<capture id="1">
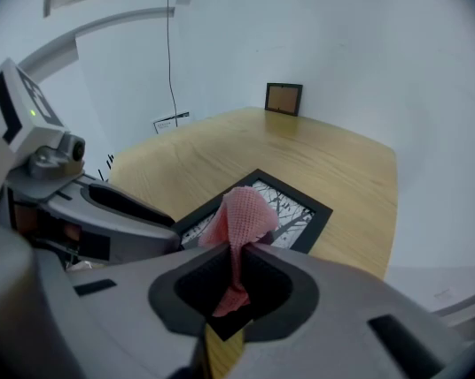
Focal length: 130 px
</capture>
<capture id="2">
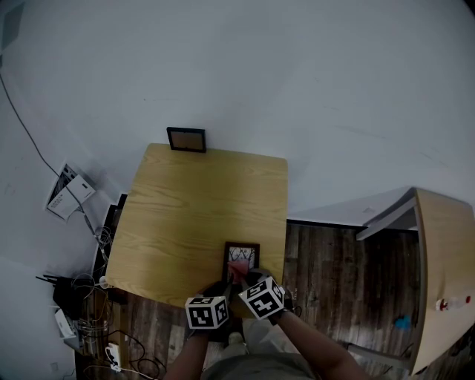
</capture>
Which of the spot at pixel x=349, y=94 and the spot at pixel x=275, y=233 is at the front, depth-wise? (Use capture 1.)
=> The spot at pixel x=275, y=233 is closer to the camera.
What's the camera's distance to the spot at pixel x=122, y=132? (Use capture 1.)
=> The camera is 0.719 m from the spot at pixel x=122, y=132.
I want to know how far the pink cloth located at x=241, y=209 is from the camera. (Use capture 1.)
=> About 0.108 m from the camera.
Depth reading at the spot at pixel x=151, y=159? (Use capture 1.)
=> Looks like 0.274 m.
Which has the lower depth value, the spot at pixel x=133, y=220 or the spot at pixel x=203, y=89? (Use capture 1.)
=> The spot at pixel x=133, y=220 is in front.
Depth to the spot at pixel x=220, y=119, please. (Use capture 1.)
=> Approximately 0.436 m.
